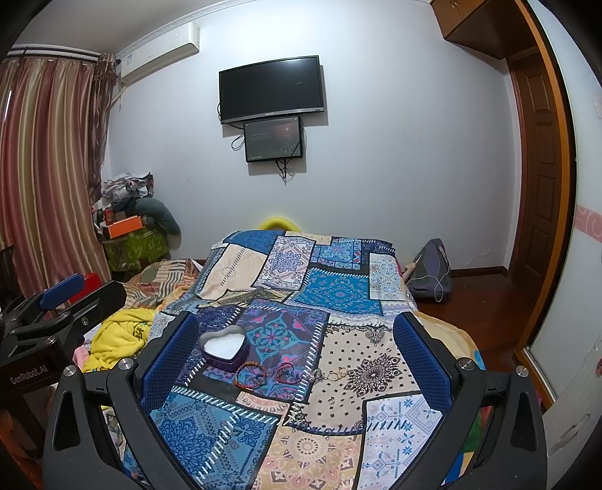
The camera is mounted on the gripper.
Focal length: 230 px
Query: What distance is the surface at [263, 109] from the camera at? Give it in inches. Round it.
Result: That's 53 in.
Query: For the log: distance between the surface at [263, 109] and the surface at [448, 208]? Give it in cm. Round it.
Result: That's roughly 153 cm.
